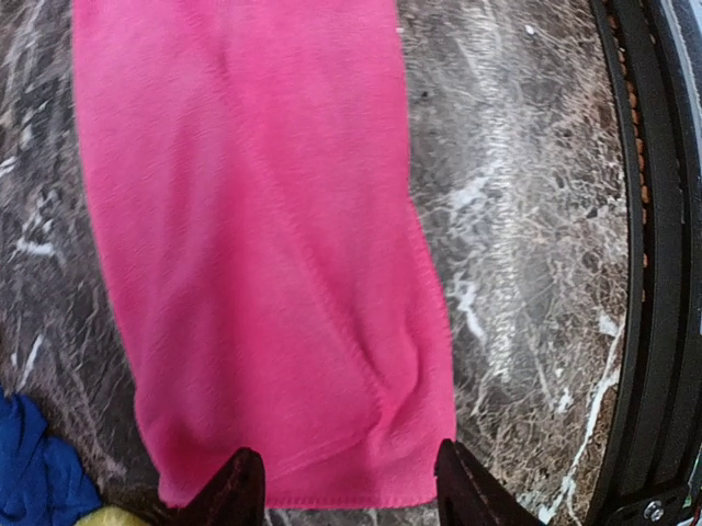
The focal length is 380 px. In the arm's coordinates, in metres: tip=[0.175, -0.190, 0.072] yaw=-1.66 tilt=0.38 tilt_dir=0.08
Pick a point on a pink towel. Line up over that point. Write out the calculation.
Pink towel: at (274, 287)
Where the gripper would land: (358, 391)
Error right in the image ≈ -0.032 m
Error up in the image ≈ 0.042 m
Image right, in the arm's axes = (cos(yaw), sin(yaw)) = (cos(-1.66), sin(-1.66)) = (-0.089, -0.996)
Image up, in the arm's axes = (-sin(yaw), cos(yaw)) = (0.996, -0.089)
Move = error right * image right + error up * image up = -0.032 * (-0.089, -0.996) + 0.042 * (0.996, -0.089) = (0.045, 0.028) m
New position = tip + move = (0.175, -0.190) + (0.045, 0.028) = (0.220, -0.162) m
Length of the move = sqrt(0.045^2 + 0.028^2) = 0.053 m
Already lined up (within 0.02 m)? 0.053 >= 0.02, so no
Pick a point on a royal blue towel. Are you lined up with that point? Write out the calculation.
Royal blue towel: at (47, 490)
Where the gripper would land: (358, 391)
Error right in the image ≈ -0.197 m
Error up in the image ≈ -0.089 m
Image right, in the arm's axes = (cos(yaw), sin(yaw)) = (cos(-1.66), sin(-1.66)) = (-0.089, -0.996)
Image up, in the arm's axes = (-sin(yaw), cos(yaw)) = (0.996, -0.089)
Move = error right * image right + error up * image up = -0.197 * (-0.089, -0.996) + (-0.089) * (0.996, -0.089) = (-0.071, 0.204) m
New position = tip + move = (0.175, -0.190) + (-0.071, 0.204) = (0.104, 0.014) m
Length of the move = sqrt((-0.071)^2 + 0.204^2) = 0.216 m
Lined up (within 0.02 m)? 0.216 >= 0.02, so no
